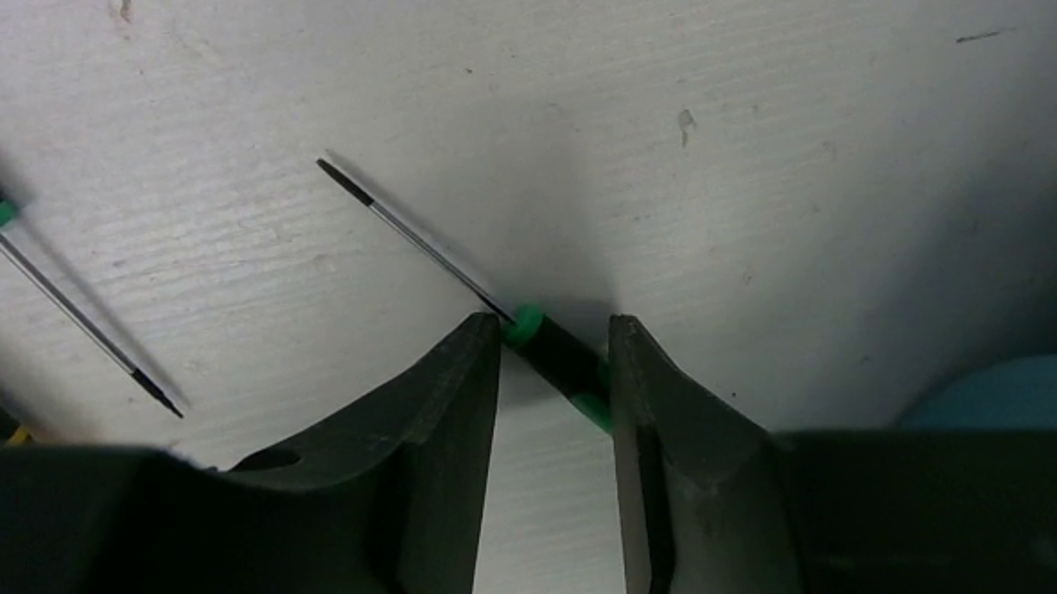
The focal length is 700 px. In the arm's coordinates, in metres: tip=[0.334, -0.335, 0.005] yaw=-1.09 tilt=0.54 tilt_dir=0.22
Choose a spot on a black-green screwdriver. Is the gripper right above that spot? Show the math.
Black-green screwdriver: at (472, 282)
Spot straight below the gripper: (551, 328)
Gap right in the image ≈ -0.015 m
Gap up in the image ≈ 0.011 m
Image right, in the arm's axes = (cos(yaw), sin(yaw)) = (cos(-1.09), sin(-1.09)) = (0.462, -0.887)
Image up, in the arm's axes = (-sin(yaw), cos(yaw)) = (0.887, 0.462)
Move = gap right × image right + gap up × image up = -0.015 × (0.462, -0.887) + 0.011 × (0.887, 0.462) = (0.003, 0.018) m
Target = tip + move = (0.334, -0.335) + (0.003, 0.018) = (0.337, -0.317) m
Length of the move = √(0.003² + 0.018²) = 0.018 m
Lined up (within 0.02 m)? 0.018 < 0.02, so yes
